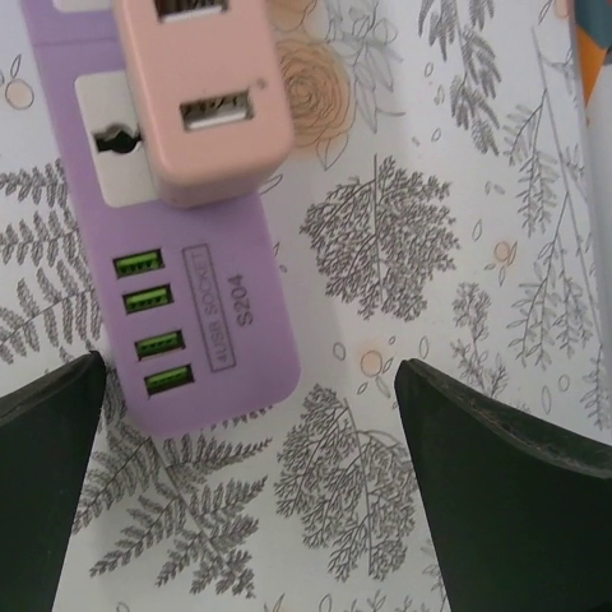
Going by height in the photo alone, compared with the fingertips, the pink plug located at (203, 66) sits higher.
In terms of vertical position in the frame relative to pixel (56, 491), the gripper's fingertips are further up.
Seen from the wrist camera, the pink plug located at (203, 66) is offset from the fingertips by 7 mm to the left.
